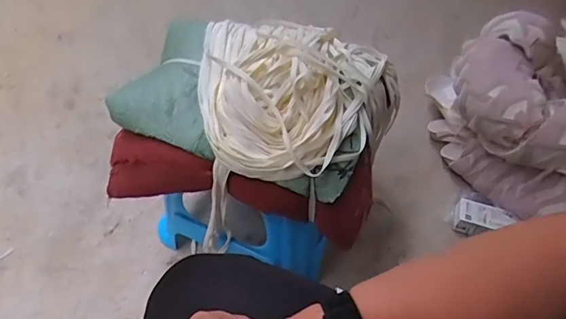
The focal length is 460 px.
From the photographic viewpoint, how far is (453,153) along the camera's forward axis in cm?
105.2

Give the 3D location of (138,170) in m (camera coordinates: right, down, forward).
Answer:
(-0.195, 0.015, 0.622)

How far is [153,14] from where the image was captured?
119.7 cm

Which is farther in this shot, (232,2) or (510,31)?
(232,2)

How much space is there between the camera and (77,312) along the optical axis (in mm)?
777

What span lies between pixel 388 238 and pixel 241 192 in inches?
17.26

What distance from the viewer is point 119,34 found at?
3.991 feet

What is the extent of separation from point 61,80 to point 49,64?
0.164 ft

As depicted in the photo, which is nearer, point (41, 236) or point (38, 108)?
point (41, 236)

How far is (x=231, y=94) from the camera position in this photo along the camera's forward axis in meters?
0.578

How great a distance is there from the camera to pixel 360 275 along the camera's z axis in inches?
34.61

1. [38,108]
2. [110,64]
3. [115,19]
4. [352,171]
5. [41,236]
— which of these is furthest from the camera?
[115,19]

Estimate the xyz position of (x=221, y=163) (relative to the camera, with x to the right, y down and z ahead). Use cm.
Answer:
(-7.8, 0.5, 58.7)

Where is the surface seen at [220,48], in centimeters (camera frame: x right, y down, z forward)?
(-8.9, -15.8, 65.2)

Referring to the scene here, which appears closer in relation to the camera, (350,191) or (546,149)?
(350,191)

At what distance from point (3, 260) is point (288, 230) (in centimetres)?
52.4

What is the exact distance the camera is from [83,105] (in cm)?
105.9

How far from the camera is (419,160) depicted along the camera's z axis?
104.7cm

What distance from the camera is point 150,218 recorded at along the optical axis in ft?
2.923

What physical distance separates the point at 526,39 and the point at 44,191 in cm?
100.2

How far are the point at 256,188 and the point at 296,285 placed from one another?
0.572ft

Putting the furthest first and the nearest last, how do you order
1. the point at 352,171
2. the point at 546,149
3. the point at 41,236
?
the point at 41,236 → the point at 546,149 → the point at 352,171

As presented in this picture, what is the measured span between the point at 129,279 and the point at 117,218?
0.129 metres
